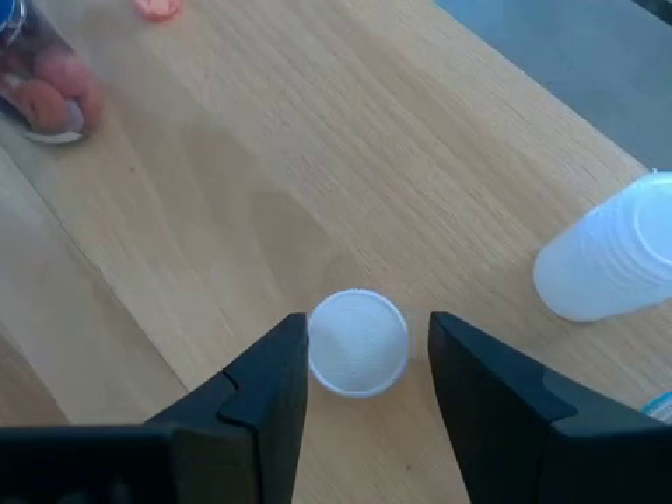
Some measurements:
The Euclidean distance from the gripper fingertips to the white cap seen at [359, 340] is 5 mm.
